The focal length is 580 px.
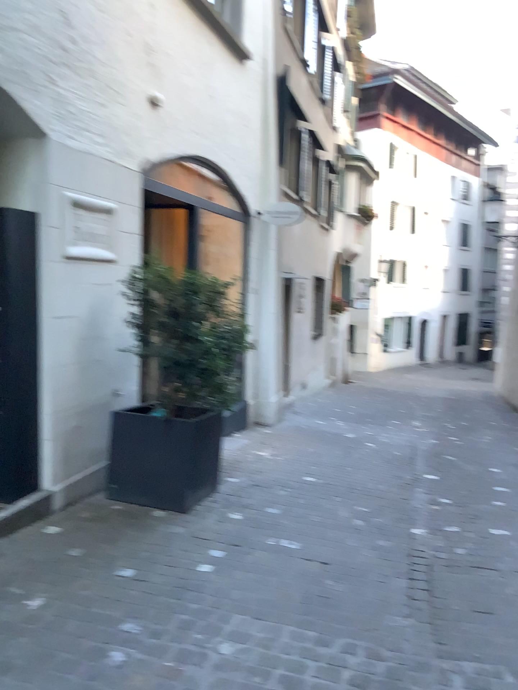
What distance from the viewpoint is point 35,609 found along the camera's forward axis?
2422mm

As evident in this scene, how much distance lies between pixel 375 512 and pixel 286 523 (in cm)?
75

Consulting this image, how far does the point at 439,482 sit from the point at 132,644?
11.3 ft

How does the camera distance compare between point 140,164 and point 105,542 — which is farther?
point 140,164

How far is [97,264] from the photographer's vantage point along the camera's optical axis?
3857 millimetres

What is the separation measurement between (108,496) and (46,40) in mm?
2834

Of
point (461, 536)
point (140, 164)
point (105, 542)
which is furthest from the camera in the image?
point (140, 164)

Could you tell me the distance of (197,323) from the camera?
3902 mm

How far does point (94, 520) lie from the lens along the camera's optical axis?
3477mm

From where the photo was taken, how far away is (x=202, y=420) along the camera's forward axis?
12.9 feet

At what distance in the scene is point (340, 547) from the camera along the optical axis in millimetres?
3387

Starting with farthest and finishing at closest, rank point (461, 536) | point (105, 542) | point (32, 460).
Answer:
point (461, 536) → point (32, 460) → point (105, 542)

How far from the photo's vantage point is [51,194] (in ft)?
11.2

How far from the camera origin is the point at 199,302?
3.93 m

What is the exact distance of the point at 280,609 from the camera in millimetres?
2598

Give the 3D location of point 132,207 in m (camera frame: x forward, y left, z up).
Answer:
(4.19, 0.92, 0.95)

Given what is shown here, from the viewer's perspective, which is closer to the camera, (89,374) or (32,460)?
(32,460)

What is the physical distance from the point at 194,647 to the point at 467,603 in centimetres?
137

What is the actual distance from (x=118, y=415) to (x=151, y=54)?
2543 mm

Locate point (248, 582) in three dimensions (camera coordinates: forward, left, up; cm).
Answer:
(283, 5, -121)

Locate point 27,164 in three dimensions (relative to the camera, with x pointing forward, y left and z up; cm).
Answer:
(338, 136, 102)

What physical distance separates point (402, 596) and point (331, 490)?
5.68ft
